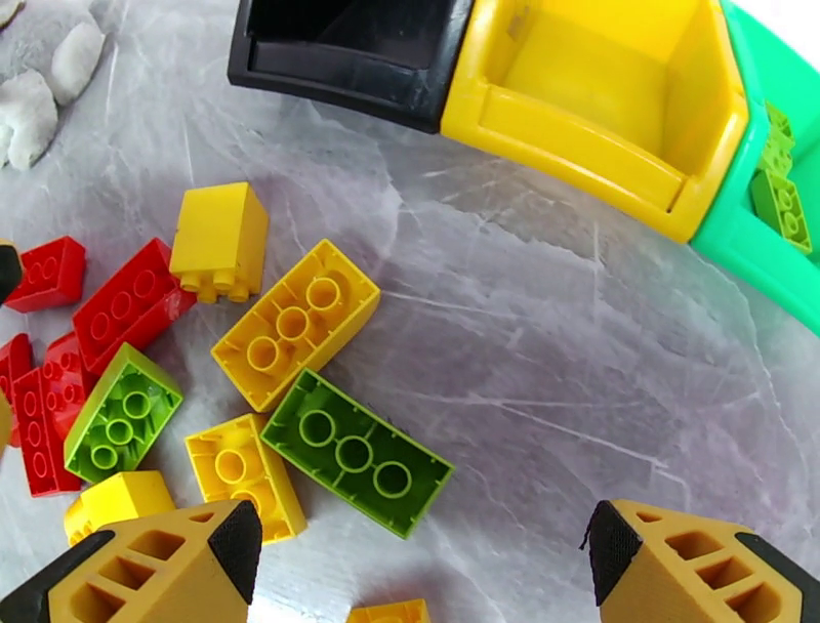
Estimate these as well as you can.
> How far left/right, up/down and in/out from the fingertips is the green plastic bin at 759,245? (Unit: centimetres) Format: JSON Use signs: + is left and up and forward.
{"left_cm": -14.9, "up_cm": 4.6, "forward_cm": 8.5}
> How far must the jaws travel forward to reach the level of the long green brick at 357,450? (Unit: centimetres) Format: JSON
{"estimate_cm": 5.3}
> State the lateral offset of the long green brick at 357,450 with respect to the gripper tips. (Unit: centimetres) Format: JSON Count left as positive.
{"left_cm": 2.5}
